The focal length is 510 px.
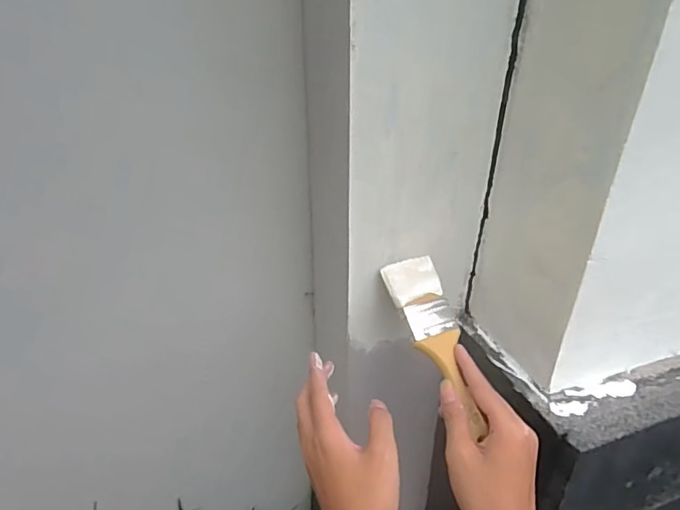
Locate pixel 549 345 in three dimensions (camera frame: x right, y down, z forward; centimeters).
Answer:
(18.5, 8.0, 46.4)

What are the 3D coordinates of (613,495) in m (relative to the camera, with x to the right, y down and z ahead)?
(0.254, 0.224, 0.492)

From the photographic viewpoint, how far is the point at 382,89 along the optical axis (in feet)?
1.332

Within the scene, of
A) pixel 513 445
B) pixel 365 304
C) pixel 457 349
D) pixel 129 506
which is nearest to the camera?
pixel 513 445

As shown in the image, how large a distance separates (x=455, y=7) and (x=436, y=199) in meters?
0.163

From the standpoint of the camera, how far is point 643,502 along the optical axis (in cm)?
53.3

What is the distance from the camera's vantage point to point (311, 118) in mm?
529

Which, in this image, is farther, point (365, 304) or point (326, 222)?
point (326, 222)

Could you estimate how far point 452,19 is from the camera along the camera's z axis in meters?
0.395

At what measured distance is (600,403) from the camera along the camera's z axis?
1.549 feet

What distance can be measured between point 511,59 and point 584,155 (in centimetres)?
10.4

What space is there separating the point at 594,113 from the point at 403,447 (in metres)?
0.568

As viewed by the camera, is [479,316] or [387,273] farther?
[479,316]

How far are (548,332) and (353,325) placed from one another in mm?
181

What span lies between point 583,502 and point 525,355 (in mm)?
135

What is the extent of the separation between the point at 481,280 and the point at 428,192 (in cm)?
13.1

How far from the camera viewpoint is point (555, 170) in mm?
420

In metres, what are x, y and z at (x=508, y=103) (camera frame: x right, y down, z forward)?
(0.146, -0.131, 0.452)

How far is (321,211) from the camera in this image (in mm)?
580

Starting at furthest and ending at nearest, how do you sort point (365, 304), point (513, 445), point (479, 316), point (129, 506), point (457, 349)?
point (129, 506), point (479, 316), point (365, 304), point (457, 349), point (513, 445)

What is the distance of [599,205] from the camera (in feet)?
1.259

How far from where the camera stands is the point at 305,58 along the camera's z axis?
1.637 feet

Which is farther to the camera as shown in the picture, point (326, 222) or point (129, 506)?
point (129, 506)
